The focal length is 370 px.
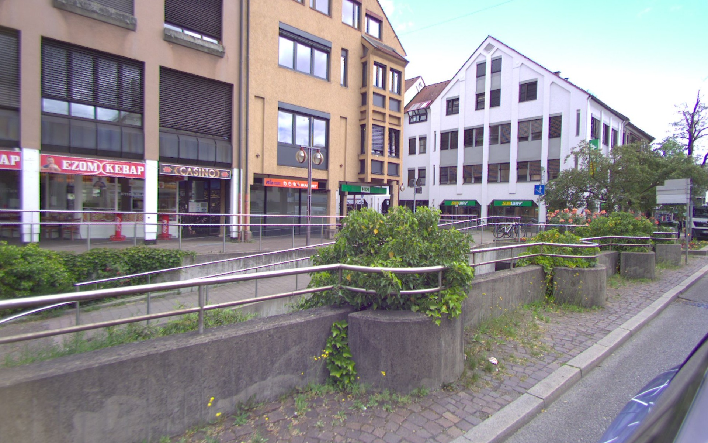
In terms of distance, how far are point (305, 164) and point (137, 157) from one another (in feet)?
23.6

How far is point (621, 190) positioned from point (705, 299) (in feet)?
51.8

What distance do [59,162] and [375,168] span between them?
44.7ft

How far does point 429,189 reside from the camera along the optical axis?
38.3 metres

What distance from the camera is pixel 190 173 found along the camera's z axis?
46.9 feet

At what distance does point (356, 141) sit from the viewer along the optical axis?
1983 centimetres

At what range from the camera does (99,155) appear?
12873 mm

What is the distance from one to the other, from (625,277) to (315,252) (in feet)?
26.0

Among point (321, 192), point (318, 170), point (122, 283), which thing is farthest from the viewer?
point (321, 192)

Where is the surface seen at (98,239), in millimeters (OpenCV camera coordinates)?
(-9759, 816, 14245)

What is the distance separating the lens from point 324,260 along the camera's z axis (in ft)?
12.9

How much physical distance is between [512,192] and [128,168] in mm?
28915

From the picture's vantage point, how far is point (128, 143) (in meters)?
12.9

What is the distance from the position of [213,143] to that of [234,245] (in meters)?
4.14

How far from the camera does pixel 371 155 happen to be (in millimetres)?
19585

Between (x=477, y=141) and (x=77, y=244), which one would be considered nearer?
(x=77, y=244)

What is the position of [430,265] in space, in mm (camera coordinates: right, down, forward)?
(3264, 1873, 14618)

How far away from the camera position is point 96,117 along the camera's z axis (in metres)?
12.6

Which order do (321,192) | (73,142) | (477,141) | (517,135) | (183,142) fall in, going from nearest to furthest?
1. (73,142)
2. (183,142)
3. (321,192)
4. (517,135)
5. (477,141)

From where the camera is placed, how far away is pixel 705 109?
35.4 m

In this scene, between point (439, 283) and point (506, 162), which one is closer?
point (439, 283)

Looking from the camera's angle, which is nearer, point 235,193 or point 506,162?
point 235,193

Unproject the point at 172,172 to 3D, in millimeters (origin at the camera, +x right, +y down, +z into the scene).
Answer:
(-6705, -1630, 13846)
